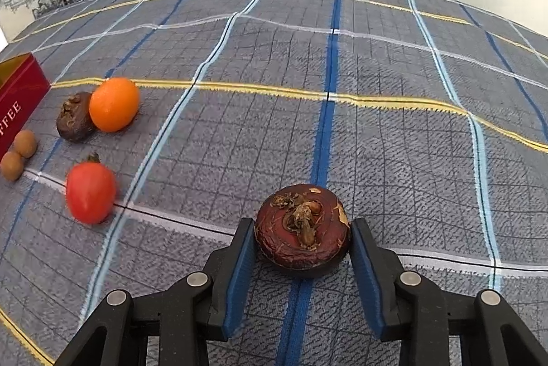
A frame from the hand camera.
Estimate depth: the red tomato seen at <89, 183>. The camera is 11.3 centimeters from the red tomato seen at <89, 183>.
How far are the orange fruit seen at <114, 101> and the red tomato seen at <89, 183> from each other? Straight line: 6.6 centimeters.
Okay, the orange fruit seen at <114, 101> versus the dark shrivelled fruit seen at <303, 226>: which one's closer to the camera? The dark shrivelled fruit is in front.
i wonder if the dark shrivelled fruit seen at <303, 226> is wider than 2 centimeters
(Y/N) Y
